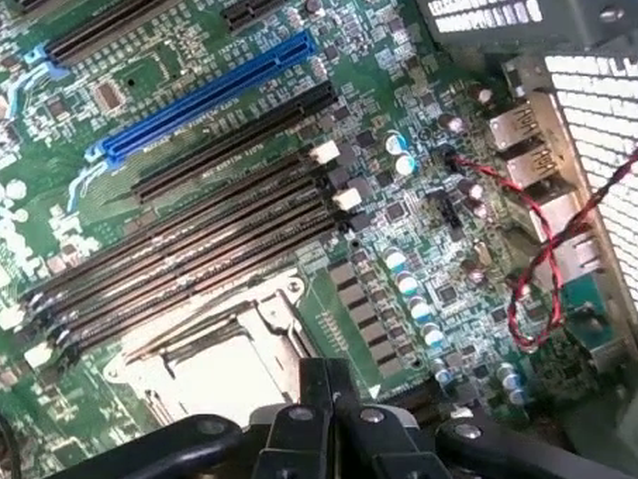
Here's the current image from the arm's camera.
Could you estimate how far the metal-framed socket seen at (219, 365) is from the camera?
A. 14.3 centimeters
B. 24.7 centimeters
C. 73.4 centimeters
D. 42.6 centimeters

B

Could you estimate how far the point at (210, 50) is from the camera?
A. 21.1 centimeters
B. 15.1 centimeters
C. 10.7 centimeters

A

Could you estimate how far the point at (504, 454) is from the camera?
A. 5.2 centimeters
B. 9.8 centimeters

B

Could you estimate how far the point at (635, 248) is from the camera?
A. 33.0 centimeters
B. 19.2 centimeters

B

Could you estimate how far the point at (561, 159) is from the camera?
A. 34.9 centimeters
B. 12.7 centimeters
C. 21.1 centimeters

C

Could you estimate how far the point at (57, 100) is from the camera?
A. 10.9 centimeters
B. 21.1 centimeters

B

